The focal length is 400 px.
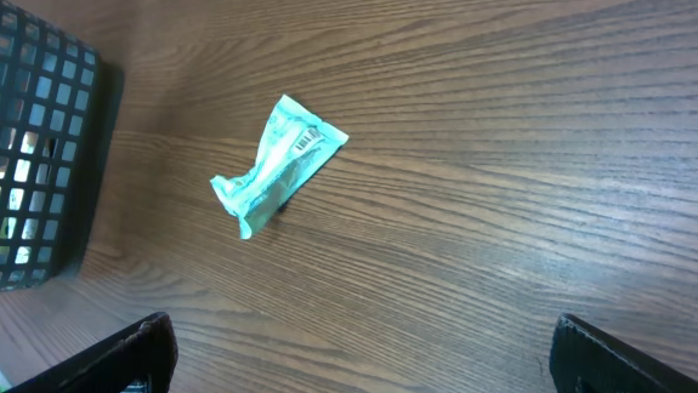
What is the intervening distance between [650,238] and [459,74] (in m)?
0.169

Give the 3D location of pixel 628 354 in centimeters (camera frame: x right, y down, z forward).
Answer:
(5.1, 2.9, 7.0)

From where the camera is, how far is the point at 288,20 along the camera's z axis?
42.3 cm

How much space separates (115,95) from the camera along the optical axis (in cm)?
59.9

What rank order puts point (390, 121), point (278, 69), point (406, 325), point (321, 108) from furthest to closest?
point (278, 69), point (321, 108), point (390, 121), point (406, 325)

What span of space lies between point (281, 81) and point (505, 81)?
0.754 ft

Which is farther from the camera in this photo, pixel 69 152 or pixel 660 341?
pixel 69 152

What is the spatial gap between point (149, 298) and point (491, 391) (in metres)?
0.402

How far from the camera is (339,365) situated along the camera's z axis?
322mm

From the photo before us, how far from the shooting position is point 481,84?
29.2 centimetres

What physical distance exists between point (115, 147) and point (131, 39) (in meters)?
0.175

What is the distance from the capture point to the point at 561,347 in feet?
0.294

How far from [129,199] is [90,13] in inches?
16.61

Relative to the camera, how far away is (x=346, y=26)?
375 mm

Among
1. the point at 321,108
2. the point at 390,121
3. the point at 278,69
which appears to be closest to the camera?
the point at 390,121

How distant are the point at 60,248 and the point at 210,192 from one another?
0.914 ft

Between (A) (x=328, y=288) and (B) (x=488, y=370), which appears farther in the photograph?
(A) (x=328, y=288)

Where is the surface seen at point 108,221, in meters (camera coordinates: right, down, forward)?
(-0.340, 0.035, 0.565)

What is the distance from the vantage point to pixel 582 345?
0.081 meters

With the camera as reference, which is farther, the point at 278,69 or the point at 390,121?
the point at 278,69

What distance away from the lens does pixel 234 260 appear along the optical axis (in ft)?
1.343

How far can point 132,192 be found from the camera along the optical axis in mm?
540

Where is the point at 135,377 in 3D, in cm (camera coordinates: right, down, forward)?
(-4.3, 3.7, 8.1)
